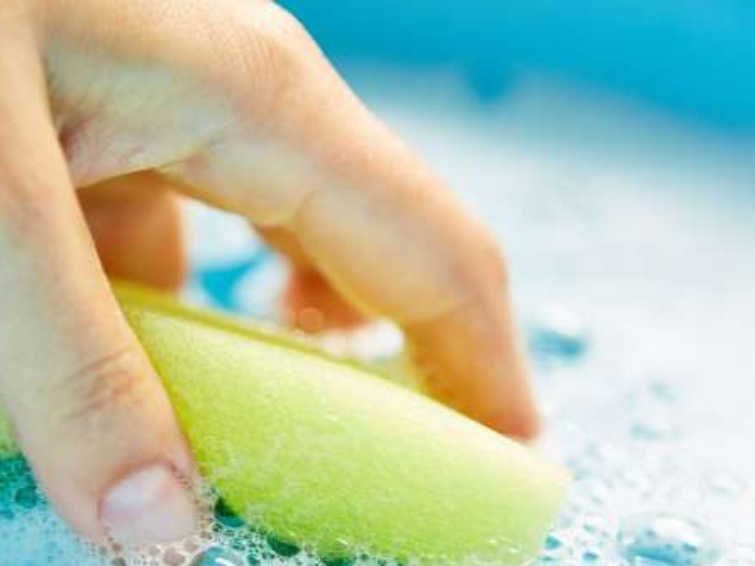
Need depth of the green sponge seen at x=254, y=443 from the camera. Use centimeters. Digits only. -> 30.4
